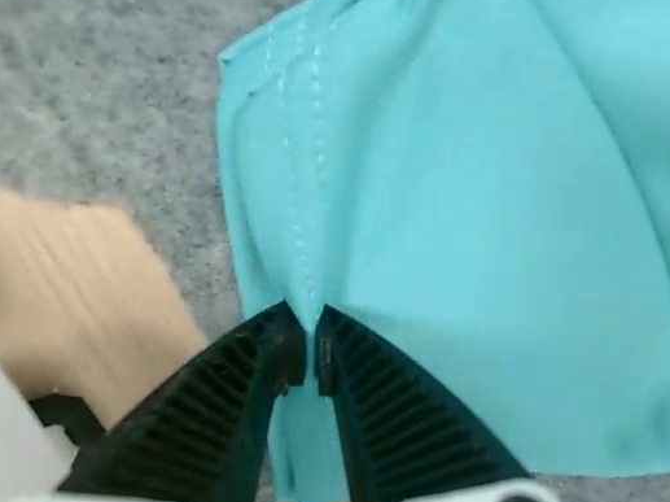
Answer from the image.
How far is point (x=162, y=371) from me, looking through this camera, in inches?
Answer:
5.9 in.
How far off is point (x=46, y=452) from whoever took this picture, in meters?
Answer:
0.117 m.
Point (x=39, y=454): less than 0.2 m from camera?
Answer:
Yes.
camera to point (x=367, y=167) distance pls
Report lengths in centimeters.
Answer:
11.9 cm.
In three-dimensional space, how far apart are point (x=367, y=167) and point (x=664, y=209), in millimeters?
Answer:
62 mm.
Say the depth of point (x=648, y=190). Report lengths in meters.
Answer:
0.121 m.
